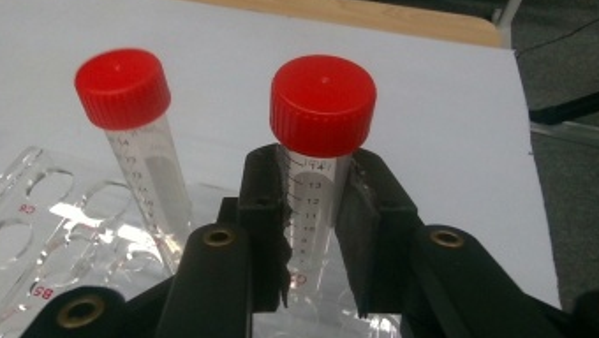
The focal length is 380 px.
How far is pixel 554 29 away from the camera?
5.318ft

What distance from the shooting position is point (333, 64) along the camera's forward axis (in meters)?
0.065

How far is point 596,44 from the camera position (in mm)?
1548

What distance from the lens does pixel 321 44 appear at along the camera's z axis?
33.1 centimetres

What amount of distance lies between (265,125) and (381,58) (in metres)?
0.124

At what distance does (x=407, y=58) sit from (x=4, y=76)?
0.329 m

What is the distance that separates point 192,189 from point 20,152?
0.402 feet

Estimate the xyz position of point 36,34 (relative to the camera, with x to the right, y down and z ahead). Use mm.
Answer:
(-241, -123, 329)

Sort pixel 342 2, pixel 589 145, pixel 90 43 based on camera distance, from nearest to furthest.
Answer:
pixel 90 43, pixel 342 2, pixel 589 145

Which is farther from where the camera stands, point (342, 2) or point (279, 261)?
point (342, 2)

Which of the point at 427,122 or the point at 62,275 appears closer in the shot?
the point at 62,275

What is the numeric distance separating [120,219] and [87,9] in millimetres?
328

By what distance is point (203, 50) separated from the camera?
0.321 metres

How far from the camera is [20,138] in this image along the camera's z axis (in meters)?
0.244

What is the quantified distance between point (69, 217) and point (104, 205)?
0.040ft

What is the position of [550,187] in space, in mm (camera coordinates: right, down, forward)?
(659, 48, 1055)

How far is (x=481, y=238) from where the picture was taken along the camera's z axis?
0.212 m

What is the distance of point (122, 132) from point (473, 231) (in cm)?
19.0

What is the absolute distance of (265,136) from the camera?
25.5cm

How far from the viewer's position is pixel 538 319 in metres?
0.054

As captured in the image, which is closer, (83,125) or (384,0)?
(83,125)

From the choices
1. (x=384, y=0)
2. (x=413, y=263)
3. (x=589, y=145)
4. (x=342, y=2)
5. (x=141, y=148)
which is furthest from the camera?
(x=384, y=0)

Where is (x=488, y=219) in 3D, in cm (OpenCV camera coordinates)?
(10.4, 2.8, 22.0)
